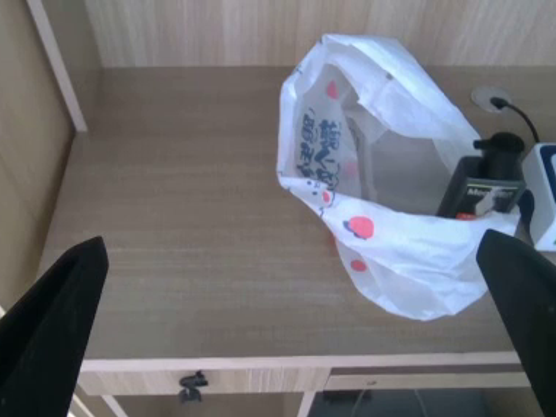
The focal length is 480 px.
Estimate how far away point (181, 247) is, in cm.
54.8
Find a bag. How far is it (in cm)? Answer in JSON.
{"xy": [377, 137], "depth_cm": 63.8}
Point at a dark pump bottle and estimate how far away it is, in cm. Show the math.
Pixel: (489, 173)
Edges: (458, 167), (520, 194)
Size in pixels = √((520 - 458)² + (194 - 167)²) = 68 px
Physical size ≈ 6.9 cm
Depth = focal length · physical size / size in pixels = 480 · 6.9 / 68 = 48.7 cm
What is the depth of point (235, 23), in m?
0.681
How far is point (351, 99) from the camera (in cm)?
61.7
